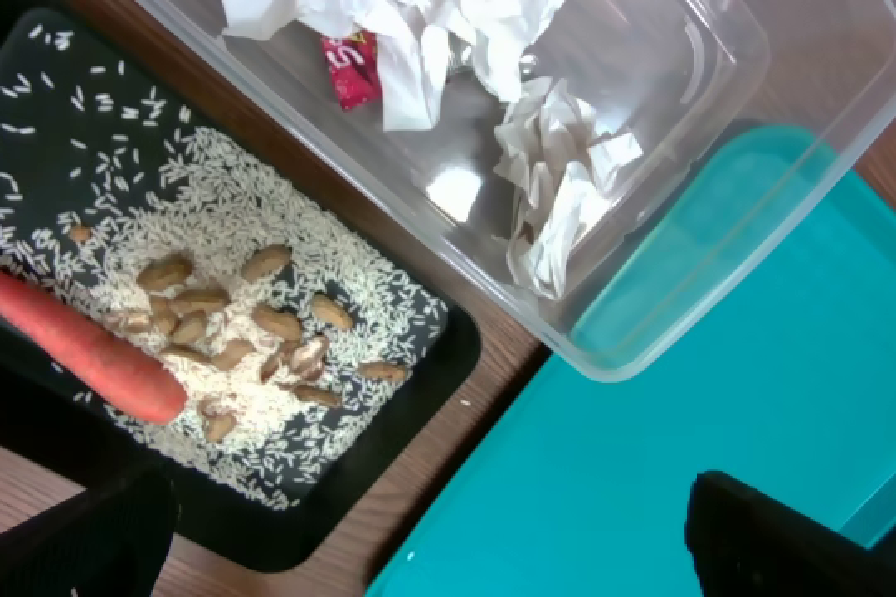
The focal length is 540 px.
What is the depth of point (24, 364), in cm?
28.0
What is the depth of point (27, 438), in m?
0.264
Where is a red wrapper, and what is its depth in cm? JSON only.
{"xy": [349, 67], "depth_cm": 22.7}
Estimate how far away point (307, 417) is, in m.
0.312
